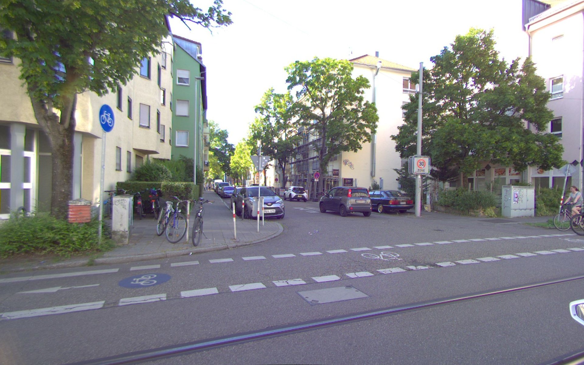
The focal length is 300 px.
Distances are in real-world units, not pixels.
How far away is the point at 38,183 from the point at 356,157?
27451 mm

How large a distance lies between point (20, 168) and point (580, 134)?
2860 cm

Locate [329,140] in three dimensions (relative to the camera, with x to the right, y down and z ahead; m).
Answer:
(3.39, -4.07, 28.70)

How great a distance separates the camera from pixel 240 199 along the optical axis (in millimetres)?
12297

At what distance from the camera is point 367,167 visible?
33648 millimetres

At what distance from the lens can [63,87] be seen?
5820 millimetres

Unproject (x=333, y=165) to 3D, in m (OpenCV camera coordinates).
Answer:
(4.51, -2.18, 34.44)

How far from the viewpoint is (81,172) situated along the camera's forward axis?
35.4ft

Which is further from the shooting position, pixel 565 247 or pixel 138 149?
pixel 138 149

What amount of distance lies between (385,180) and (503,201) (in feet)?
60.0

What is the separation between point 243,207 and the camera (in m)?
14.0

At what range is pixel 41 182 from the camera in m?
12.1

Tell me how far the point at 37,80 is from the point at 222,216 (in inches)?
315

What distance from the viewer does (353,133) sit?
28.3 meters

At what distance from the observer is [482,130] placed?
16279 mm

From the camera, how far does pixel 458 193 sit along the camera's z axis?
55.8ft

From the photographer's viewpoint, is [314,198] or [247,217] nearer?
[247,217]

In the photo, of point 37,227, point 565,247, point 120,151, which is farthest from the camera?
point 120,151

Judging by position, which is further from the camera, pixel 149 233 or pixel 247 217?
pixel 247 217

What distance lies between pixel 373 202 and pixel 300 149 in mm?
28749

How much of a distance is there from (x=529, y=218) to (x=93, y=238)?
1789 centimetres

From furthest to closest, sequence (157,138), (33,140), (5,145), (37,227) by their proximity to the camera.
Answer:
(157,138)
(33,140)
(5,145)
(37,227)

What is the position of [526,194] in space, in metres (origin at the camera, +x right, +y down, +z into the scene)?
(12.84, 0.53, 16.57)
